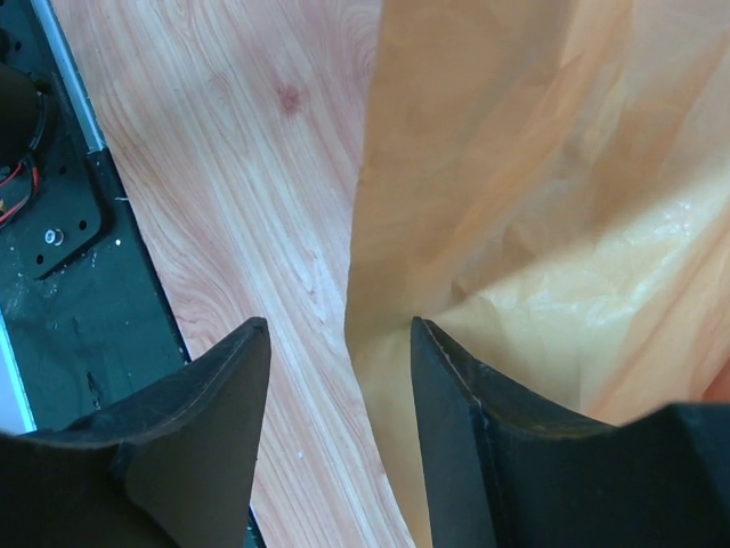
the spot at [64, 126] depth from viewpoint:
29.2 cm
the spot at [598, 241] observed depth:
17.4 cm
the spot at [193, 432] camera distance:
7.5 cm
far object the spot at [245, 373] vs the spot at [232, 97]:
the spot at [232, 97]
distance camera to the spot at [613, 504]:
4.5 cm
